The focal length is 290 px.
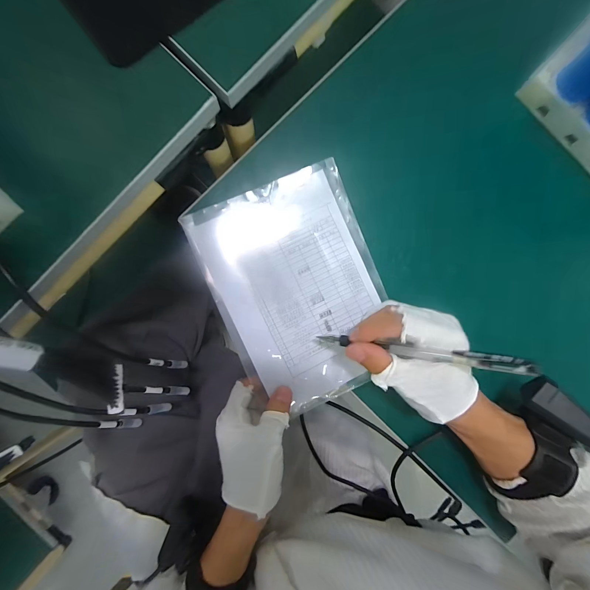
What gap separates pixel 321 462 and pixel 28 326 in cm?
35.9

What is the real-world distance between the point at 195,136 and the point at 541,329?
16.42 inches

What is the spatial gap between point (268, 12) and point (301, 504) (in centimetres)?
52.7

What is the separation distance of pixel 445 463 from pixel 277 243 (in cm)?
30.4

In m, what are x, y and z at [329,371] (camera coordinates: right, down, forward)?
(0.036, 0.080, 0.301)

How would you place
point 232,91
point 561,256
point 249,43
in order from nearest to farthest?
point 232,91
point 249,43
point 561,256

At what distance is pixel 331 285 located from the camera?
0.987 ft

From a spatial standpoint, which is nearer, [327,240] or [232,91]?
[232,91]

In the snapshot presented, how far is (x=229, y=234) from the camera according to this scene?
0.946 ft

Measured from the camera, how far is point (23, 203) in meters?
0.217

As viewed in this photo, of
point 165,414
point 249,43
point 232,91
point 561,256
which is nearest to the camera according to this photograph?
point 232,91

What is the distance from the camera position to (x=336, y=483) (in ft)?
1.235

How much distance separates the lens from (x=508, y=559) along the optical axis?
26.9 cm

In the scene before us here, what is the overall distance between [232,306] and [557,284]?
36.7 centimetres

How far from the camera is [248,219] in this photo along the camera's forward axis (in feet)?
0.957

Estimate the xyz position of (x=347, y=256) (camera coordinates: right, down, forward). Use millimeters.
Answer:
(55, -41, 301)

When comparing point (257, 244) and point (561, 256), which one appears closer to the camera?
point (257, 244)

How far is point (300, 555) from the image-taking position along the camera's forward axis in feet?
0.832

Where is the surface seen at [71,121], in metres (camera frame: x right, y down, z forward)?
(-0.316, -0.246, 0.404)

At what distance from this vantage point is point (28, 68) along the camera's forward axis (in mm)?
350

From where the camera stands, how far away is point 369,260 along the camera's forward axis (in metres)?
0.303

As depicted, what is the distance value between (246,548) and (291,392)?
0.155 m
